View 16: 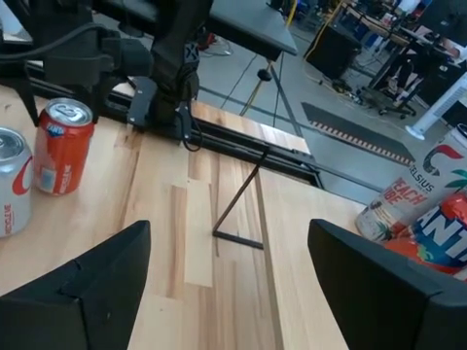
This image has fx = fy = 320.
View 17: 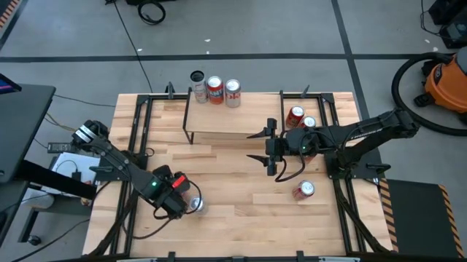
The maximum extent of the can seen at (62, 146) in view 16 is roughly 12.8 cm.
